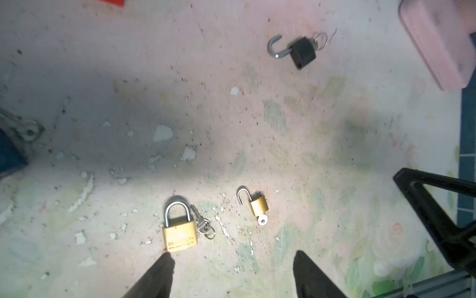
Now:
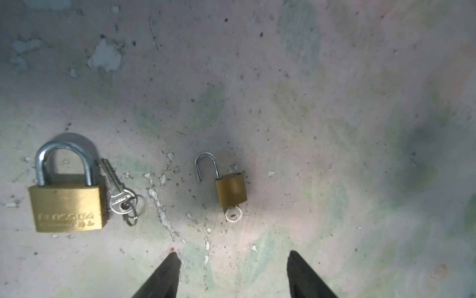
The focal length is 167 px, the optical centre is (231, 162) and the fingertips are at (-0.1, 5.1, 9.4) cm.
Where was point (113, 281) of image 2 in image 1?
[202, 278]
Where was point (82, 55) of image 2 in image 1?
[178, 156]
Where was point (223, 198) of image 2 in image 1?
[255, 211]
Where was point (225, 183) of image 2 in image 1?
[255, 202]
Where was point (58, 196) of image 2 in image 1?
[176, 230]
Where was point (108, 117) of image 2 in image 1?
[192, 183]
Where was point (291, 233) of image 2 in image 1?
[297, 223]
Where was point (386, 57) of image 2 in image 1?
[320, 115]
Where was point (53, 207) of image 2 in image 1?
[174, 236]
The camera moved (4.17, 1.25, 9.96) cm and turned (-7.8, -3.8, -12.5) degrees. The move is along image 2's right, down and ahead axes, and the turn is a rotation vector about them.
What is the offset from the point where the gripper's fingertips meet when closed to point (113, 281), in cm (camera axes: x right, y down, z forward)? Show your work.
Same point in image 1: (202, 278)
Lens distortion: small
Corrected for the turn = (202, 278) rotated by (7.8, 3.8, 12.5) degrees = (195, 239)
Disparity in x = 195 - 113 = 82 px
Pixels from centre = 195 - 231 = -36 px
Depth = (focal length * move right - pixels from centre * move ahead) / disparity = (167 * 4.17 - (-36) * 9.96) / 82 = (696.39 - (-358.56)) / 82 = 1054.95 / 82 = 12.9 cm
Right of the camera ~ -9.2 cm
Down from the camera ~ 8.5 cm
From the fingertips = (right, down, depth) - fingertips = (-9.2, 8.5, 12.9) - (-0.1, 5.1, 9.4) = (-9.1, 3.4, 3.5) cm
If I closed now, would that point be between the fingertips? no
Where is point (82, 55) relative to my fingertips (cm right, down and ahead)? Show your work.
Same point in image 1: (178, 156)
Lens distortion: small
Corrected for the turn = (178, 156) rotated by (7.8, 3.8, 12.5) degrees = (194, 123)
Disparity in x = 194 - 82 = 112 px
Pixels from centre = 194 - 231 = -37 px
Depth = (focal length * move right - pixels from centre * move ahead) / disparity = (167 * 4.17 - (-37) * 9.96) / 112 = (696.39 - (-368.52)) / 112 = 1064.91 / 112 = 9.5 cm
Right of the camera ~ -8.4 cm
Down from the camera ~ -5.7 cm
From the fingertips = (right, down, depth) - fingertips = (-8.4, -5.7, 9.5) - (-0.1, 5.1, 9.4) = (-8.3, -10.8, 0.1) cm
If I closed now, would that point be between the fingertips? no
